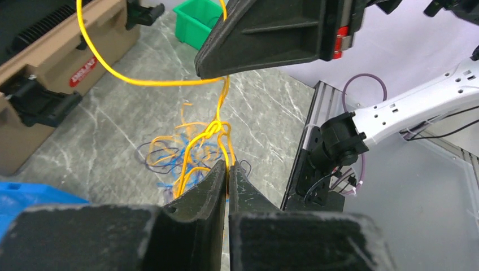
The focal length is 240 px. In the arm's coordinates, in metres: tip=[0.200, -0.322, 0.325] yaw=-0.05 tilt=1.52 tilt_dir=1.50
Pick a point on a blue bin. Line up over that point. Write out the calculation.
Blue bin: pixel (22, 195)
Where the gripper would land: (180, 255)
Error right in the picture: about -0.201 m
Error up in the picture: about 0.036 m
Picture right, in the arm's axes = (cos(yaw), sin(yaw)) = (cos(-0.05), sin(-0.05)) = (0.999, -0.050)
Picture up, in the arm's axes = (-sin(yaw), cos(yaw)) = (0.050, 0.999)
Move = error right * picture right + error up * picture up = -0.201 * (0.999, -0.050) + 0.036 * (0.050, 0.999) = (-0.199, 0.046) m
Target = tip + move = (0.200, -0.322) + (-0.199, 0.046) = (0.001, -0.276) m
Length of the move = sqrt((-0.199)^2 + 0.046^2) = 0.204 m
Lined up before moving (within 0.02 m)? 0.204 >= 0.02, so no
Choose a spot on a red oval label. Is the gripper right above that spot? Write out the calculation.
Red oval label: pixel (85, 70)
Where the gripper would land: (180, 255)
Error right in the picture: about -0.222 m
Error up in the picture: about 0.281 m
Picture right, in the arm's axes = (cos(yaw), sin(yaw)) = (cos(-0.05), sin(-0.05)) = (0.999, -0.050)
Picture up, in the arm's axes = (-sin(yaw), cos(yaw)) = (0.050, 0.999)
Move = error right * picture right + error up * picture up = -0.222 * (0.999, -0.050) + 0.281 * (0.050, 0.999) = (-0.208, 0.292) m
Target = tip + move = (0.200, -0.322) + (-0.208, 0.292) = (-0.008, -0.030) m
Length of the move = sqrt((-0.208)^2 + 0.292^2) = 0.359 m
Lined up (within 0.02 m)? 0.359 >= 0.02, so no
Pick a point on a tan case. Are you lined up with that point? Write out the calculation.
Tan case: pixel (52, 59)
Where the gripper would land: (180, 255)
Error right in the picture: about -0.214 m
Error up in the picture: about 0.194 m
Picture right, in the arm's axes = (cos(yaw), sin(yaw)) = (cos(-0.05), sin(-0.05)) = (0.999, -0.050)
Picture up, in the arm's axes = (-sin(yaw), cos(yaw)) = (0.050, 0.999)
Move = error right * picture right + error up * picture up = -0.214 * (0.999, -0.050) + 0.194 * (0.050, 0.999) = (-0.204, 0.205) m
Target = tip + move = (0.200, -0.322) + (-0.204, 0.205) = (-0.004, -0.117) m
Length of the move = sqrt((-0.204)^2 + 0.205^2) = 0.289 m
Lined up (within 0.02 m)? 0.289 >= 0.02, so no
